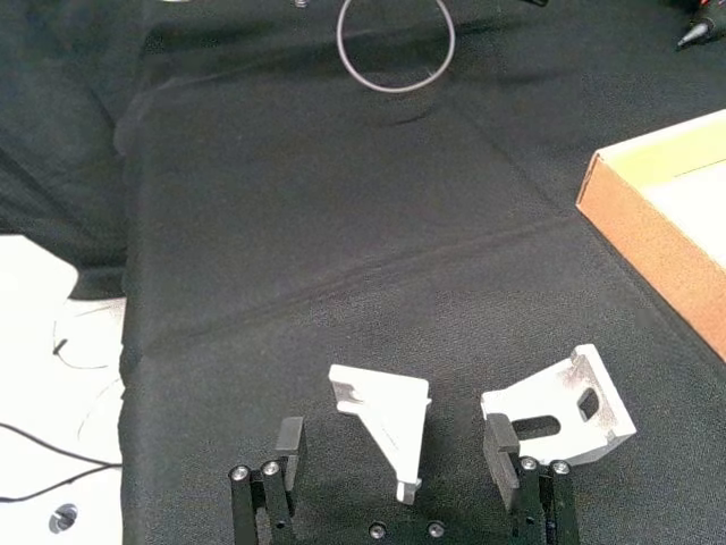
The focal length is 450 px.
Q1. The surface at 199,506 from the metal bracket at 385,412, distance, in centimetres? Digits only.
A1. 9.1

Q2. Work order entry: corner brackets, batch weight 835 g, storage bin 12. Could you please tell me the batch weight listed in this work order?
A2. The batch weight listed is 835 g.

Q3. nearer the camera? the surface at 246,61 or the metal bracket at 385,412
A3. metal bracket at 385,412

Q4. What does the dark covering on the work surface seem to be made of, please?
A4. Black fabric or cloth.

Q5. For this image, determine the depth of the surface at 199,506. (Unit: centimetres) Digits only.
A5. 18.6

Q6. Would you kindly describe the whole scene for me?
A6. A black gripper reaches in from the bottom of the view over a surface draped in dark cloth, with two silvery angled brackets near its jaws. A shallow open box sits to the right, and a ring-shaped object lies near the top. On the left, beyond the edge of the cloth, there is a bright white area with some dark cables.

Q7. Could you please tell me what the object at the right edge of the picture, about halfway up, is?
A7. It is an open, shallow box, only partly in view.

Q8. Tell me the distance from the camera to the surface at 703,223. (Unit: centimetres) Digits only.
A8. 25.6

